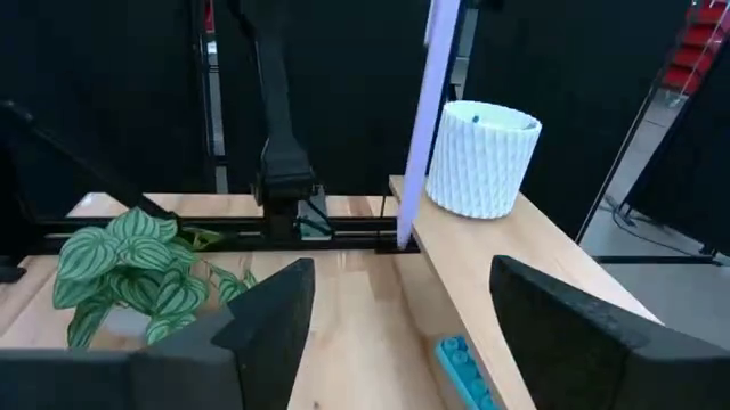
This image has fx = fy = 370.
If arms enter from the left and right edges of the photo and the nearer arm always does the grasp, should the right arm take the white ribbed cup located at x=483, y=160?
yes

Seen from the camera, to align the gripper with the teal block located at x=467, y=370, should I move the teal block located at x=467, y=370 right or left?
left

